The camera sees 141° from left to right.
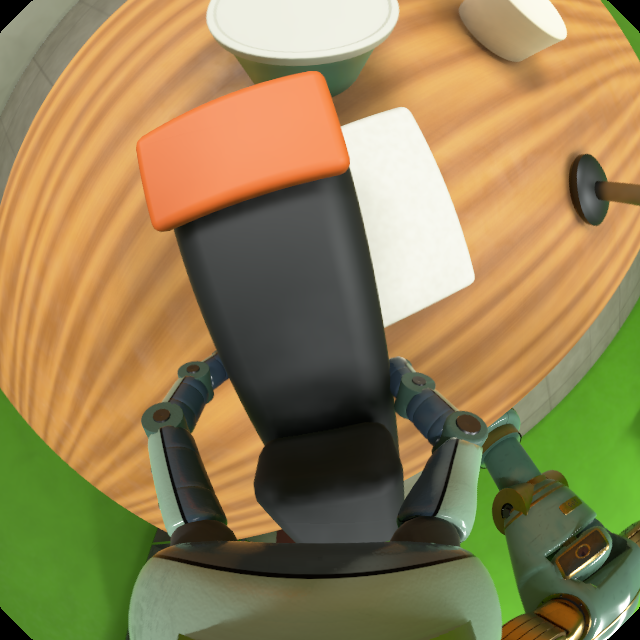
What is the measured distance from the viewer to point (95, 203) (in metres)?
0.187

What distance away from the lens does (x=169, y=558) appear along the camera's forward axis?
1.9 cm

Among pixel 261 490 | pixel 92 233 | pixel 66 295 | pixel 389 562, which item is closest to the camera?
pixel 389 562

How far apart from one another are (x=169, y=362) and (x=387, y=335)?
0.806 feet

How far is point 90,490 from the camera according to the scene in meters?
1.336

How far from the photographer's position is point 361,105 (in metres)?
0.172

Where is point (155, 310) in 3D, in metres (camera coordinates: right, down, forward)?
(-0.176, -0.010, 0.239)

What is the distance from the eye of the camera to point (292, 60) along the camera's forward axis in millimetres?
92

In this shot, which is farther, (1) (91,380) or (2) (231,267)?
(1) (91,380)

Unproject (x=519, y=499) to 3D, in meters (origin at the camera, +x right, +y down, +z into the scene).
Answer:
(0.343, 0.308, 0.273)

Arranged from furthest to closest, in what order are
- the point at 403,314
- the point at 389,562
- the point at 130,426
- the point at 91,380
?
the point at 130,426, the point at 91,380, the point at 403,314, the point at 389,562

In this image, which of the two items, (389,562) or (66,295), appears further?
(66,295)

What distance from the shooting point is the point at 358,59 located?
10.8cm

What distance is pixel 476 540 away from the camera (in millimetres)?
1298

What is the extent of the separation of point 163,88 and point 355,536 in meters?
0.356

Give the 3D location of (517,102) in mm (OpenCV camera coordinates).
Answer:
(223, -245, 155)

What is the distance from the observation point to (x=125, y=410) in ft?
0.968

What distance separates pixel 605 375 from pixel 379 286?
290.0 cm

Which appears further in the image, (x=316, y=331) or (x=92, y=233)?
(x=92, y=233)

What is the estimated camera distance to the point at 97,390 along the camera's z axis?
0.282m

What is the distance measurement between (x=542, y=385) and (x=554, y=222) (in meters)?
2.047

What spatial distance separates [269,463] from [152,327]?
0.249 m

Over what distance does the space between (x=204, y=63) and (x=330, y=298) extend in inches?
10.92
